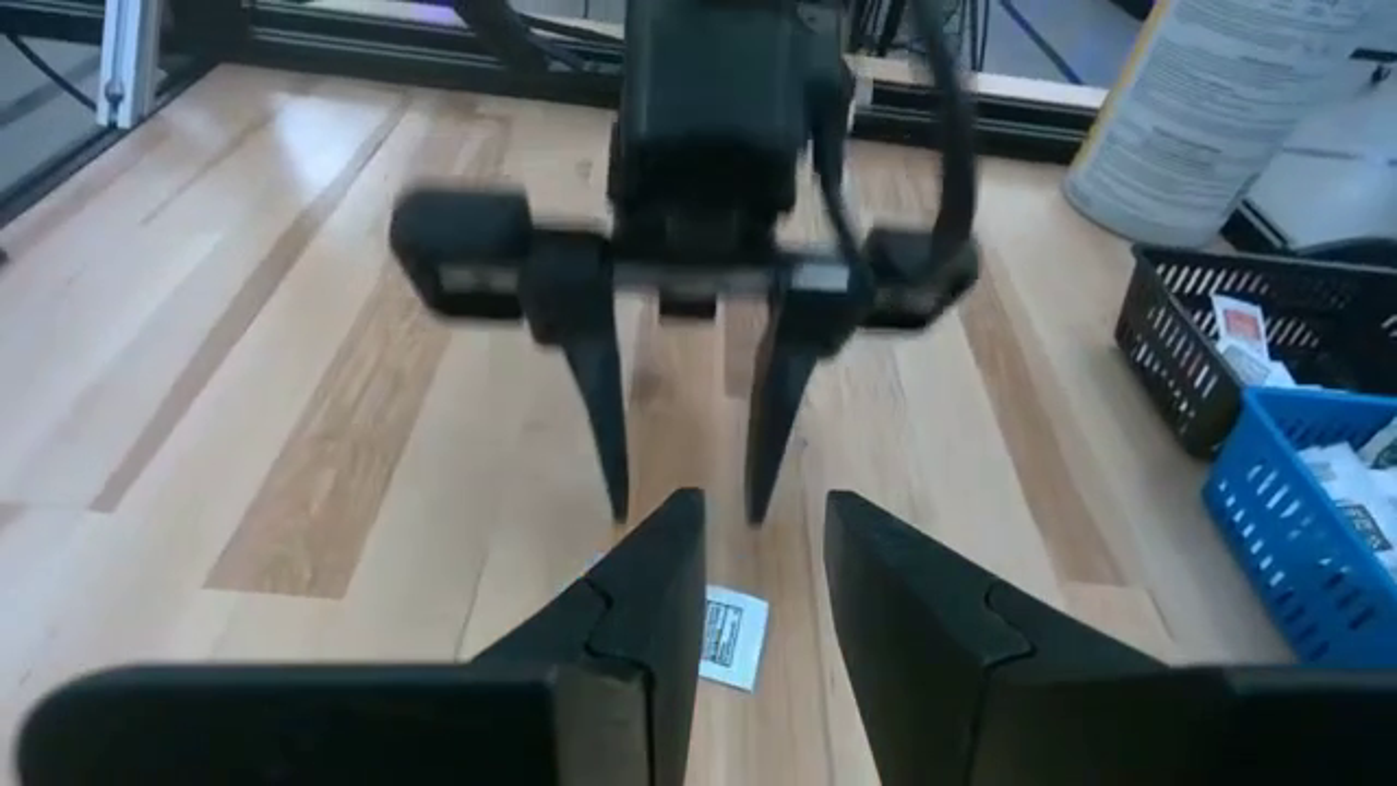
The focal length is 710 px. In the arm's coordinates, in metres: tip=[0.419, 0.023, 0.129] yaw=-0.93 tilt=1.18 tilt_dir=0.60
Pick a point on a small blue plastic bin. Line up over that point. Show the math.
Small blue plastic bin: pixel (1326, 588)
Going straight down, the gripper lands: below the picture
Error right in the picture ≈ 0.224 m
Error up in the picture ≈ 0.068 m
Picture right, in the arm's axes = (cos(yaw), sin(yaw)) = (cos(-0.93), sin(-0.93)) = (0.598, -0.802)
Picture up, in the arm's axes = (-sin(yaw), cos(yaw)) = (0.802, 0.598)
Move = error right × picture right + error up × picture up = 0.224 × (0.598, -0.802) + 0.068 × (0.802, 0.598) = (0.188, -0.139) m
New position = tip + move = (0.419, 0.023) + (0.188, -0.139) = (0.607, -0.116) m
Distance to move = √(0.188² + (-0.139)²) = 0.234 m
Lined up to begin with (within 0.02 m)? 0.234 ≥ 0.02, so no
